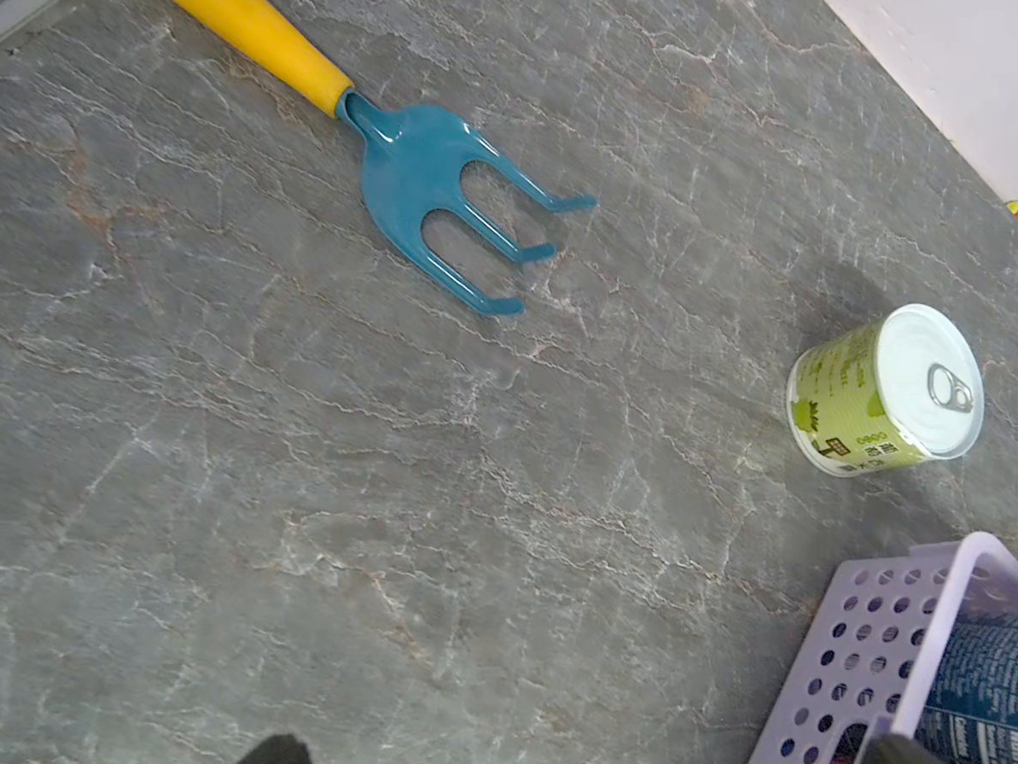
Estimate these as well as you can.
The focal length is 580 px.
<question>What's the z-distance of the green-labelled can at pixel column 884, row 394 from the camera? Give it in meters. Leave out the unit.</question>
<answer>0.275</answer>
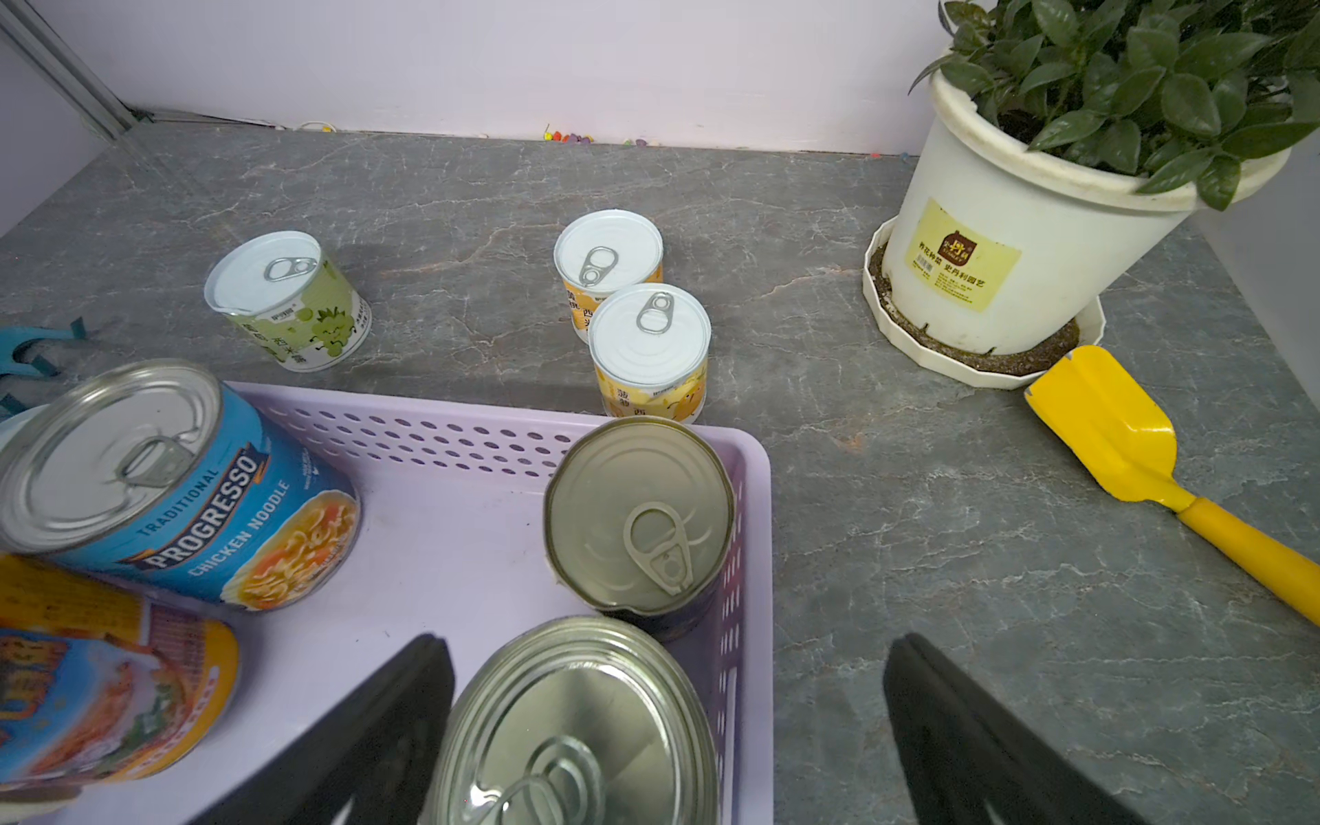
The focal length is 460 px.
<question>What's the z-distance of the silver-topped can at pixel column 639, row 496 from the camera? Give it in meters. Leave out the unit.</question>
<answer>0.180</answer>
